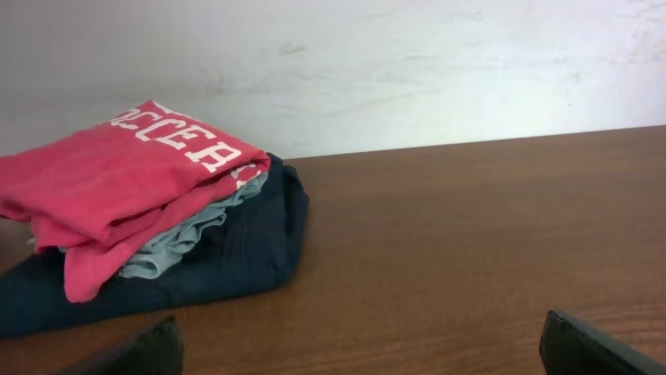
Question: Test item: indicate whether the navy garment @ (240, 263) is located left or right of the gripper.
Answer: left

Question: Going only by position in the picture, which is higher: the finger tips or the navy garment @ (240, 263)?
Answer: the navy garment @ (240, 263)

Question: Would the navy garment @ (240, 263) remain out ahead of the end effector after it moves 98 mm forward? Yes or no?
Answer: yes

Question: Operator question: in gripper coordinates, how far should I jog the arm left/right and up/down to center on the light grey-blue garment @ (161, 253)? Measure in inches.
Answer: left: 6.8 in, then down: 4.2 in

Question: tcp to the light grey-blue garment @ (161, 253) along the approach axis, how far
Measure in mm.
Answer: 193 mm

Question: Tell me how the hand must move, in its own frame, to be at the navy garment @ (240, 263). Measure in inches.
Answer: left: 4.4 in, then down: 5.0 in, then forward: 8.1 in

